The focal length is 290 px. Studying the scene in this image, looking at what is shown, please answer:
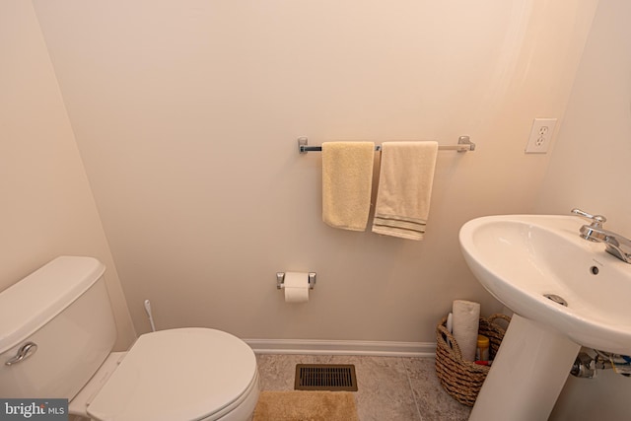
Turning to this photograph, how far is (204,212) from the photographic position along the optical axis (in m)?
1.29

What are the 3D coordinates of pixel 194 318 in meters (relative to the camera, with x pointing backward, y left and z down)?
(-1.52, 0.62, 0.56)

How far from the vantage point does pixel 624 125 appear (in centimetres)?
88

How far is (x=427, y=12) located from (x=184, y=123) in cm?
96

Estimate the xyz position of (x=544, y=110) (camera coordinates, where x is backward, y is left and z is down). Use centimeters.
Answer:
(-110, -85, -37)

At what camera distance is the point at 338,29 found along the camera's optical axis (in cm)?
101

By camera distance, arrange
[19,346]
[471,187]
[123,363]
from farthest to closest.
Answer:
[471,187] → [123,363] → [19,346]

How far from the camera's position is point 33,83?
1.02 m

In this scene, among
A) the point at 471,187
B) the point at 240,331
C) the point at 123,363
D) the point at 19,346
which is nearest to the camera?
the point at 19,346

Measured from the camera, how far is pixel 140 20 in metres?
1.03

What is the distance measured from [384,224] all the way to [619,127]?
30.5 inches

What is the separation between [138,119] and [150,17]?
1.18 ft

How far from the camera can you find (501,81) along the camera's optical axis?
1058 mm

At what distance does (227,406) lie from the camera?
870 mm

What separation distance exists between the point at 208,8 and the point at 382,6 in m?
0.59

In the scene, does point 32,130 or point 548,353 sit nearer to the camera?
point 548,353

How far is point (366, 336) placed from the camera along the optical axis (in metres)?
1.53

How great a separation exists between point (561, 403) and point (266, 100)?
162cm

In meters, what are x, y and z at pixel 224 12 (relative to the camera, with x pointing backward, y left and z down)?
(-1.01, 0.31, -0.68)

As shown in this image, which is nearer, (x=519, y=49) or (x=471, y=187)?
(x=519, y=49)

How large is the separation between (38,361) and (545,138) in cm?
181

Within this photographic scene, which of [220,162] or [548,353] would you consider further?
[220,162]

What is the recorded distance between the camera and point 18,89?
3.19 feet
